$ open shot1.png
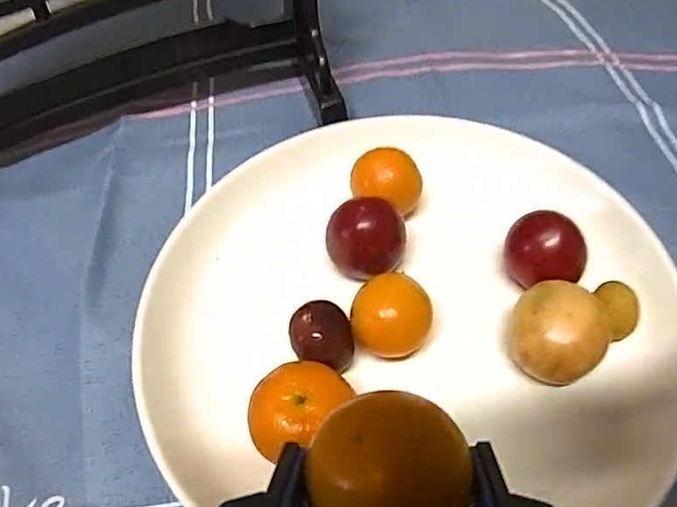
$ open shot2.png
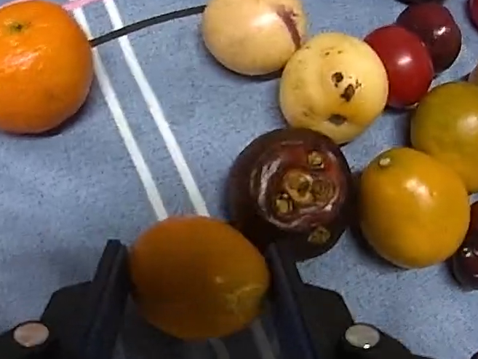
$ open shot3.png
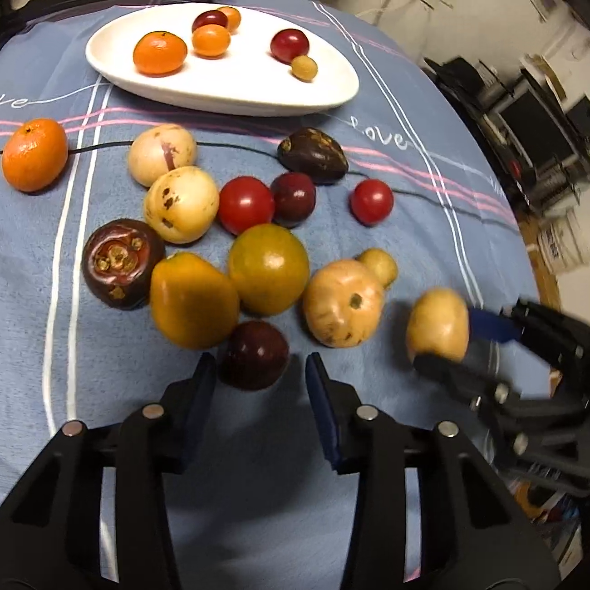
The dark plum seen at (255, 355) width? Around 2.7 centimetres, I'd say.
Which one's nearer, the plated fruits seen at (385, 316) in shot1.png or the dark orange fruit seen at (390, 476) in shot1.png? The dark orange fruit is nearer the lens.
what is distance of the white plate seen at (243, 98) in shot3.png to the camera Maybe 13.8 centimetres.
